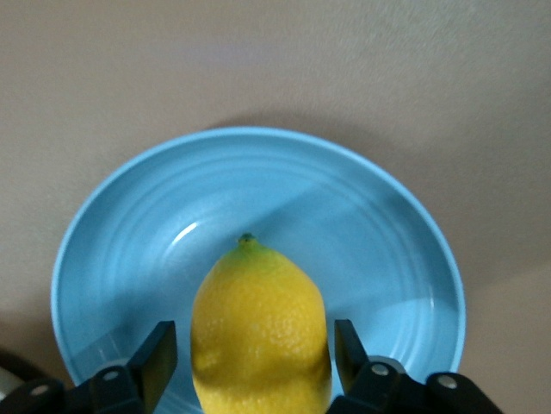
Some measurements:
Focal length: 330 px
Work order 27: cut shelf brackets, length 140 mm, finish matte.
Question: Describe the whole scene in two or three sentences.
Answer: A yellow lemon with a greenish tip is in front of a round, glossy blue plate on a plain beige surface. Two black gripper jaws reach in from the bottom of the photo, one on each side of the lemon.

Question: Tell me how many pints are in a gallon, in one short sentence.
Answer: There are 8 pints in a gallon.

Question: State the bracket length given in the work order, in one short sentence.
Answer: The bracket length is 140 mm.

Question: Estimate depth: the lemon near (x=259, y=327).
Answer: about 4.9 inches

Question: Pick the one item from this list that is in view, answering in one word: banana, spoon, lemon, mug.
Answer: Lemon

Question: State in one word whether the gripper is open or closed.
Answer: Open

